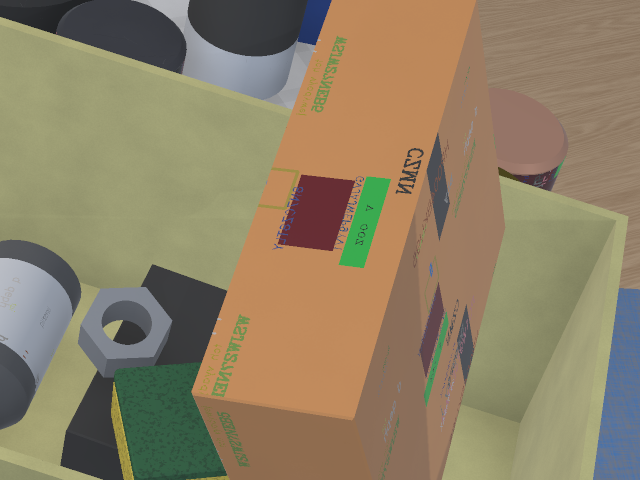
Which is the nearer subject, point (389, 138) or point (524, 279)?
point (389, 138)

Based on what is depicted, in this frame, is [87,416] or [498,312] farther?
[498,312]

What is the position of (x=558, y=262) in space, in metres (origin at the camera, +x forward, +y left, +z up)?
(0.854, -0.124, -0.012)

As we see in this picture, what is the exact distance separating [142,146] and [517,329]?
226 millimetres

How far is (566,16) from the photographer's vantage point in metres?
2.496

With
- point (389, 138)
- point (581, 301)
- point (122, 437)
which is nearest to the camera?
point (389, 138)

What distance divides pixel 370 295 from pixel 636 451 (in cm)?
40.2

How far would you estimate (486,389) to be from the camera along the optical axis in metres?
0.930

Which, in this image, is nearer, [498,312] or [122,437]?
[122,437]

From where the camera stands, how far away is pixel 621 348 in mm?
1006

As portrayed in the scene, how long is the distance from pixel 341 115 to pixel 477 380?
31.4cm

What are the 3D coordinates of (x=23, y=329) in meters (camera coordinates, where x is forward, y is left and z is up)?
(0.842, 0.153, -0.046)

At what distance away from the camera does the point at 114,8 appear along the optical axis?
42.51 inches

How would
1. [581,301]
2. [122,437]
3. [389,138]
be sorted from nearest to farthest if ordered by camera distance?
[389,138], [122,437], [581,301]

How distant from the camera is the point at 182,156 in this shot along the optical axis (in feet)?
2.835

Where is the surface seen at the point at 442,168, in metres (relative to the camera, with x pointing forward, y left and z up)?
(0.655, -0.049, 0.029)

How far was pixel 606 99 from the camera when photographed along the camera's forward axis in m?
2.370

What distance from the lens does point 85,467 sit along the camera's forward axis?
0.784 meters

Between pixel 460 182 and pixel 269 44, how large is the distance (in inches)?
15.65

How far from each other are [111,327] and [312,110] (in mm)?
312

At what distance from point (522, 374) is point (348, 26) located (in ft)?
0.996

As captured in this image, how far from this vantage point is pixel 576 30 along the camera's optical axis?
2.476m

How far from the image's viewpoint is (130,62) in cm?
83.3
